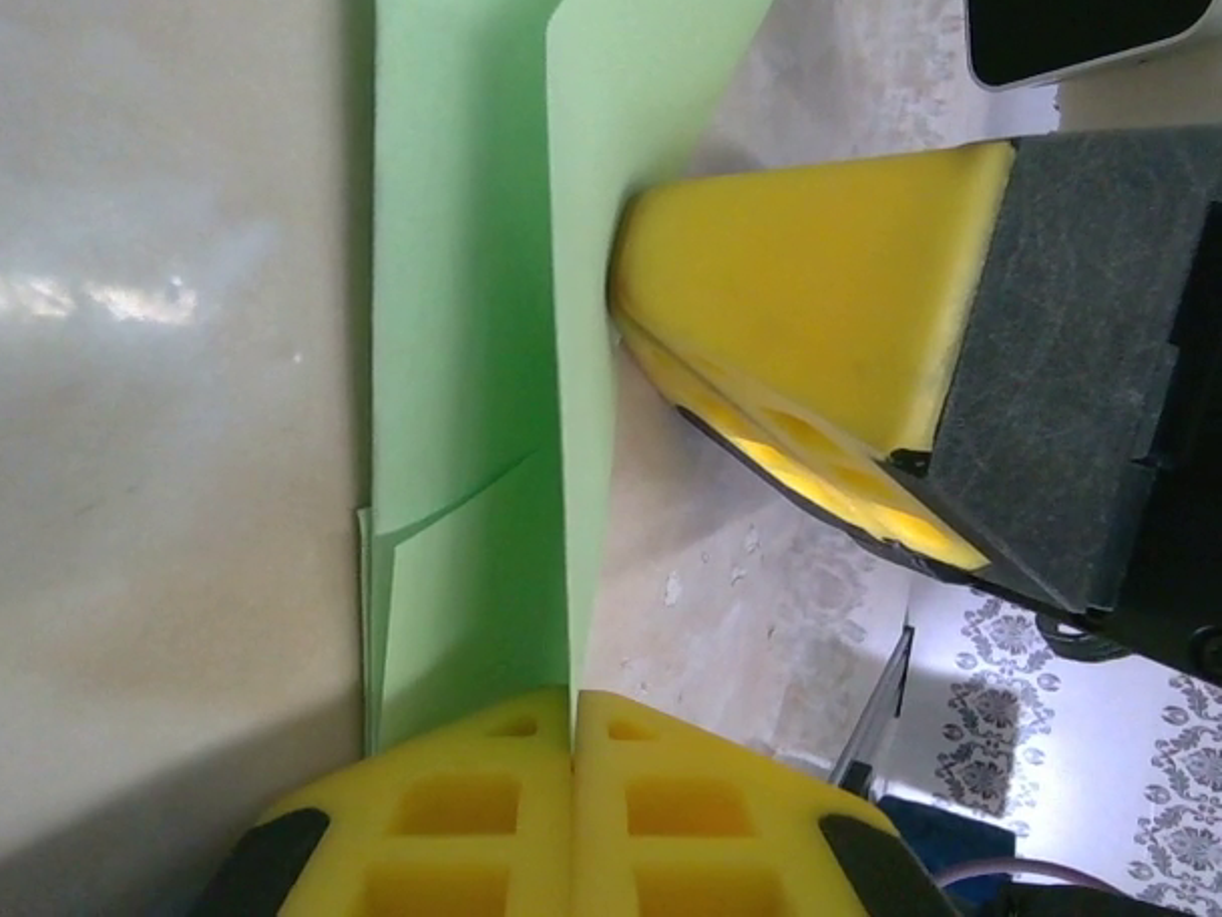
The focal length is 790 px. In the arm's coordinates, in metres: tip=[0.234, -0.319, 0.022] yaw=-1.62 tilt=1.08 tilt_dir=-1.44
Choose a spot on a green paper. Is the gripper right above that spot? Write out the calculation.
Green paper: pixel (652, 33)
Where the gripper would land: (502, 704)
Error right in the image ≈ 0.021 m
Error up in the image ≈ 0.079 m
Image right, in the arm's axes = (cos(yaw), sin(yaw)) = (cos(-1.62), sin(-1.62)) = (-0.049, -0.999)
Image up, in the arm's axes = (-sin(yaw), cos(yaw)) = (0.999, -0.049)
Move = error right × image right + error up × image up = 0.021 × (-0.049, -0.999) + 0.079 × (0.999, -0.049) = (0.078, -0.025) m
Goal = tip + move = (0.234, -0.319) + (0.078, -0.025) = (0.312, -0.344) m
Distance to move = √(0.078² + (-0.025)²) = 0.082 m
Lined up (within 0.02 m)? 0.082 ≥ 0.02, so no
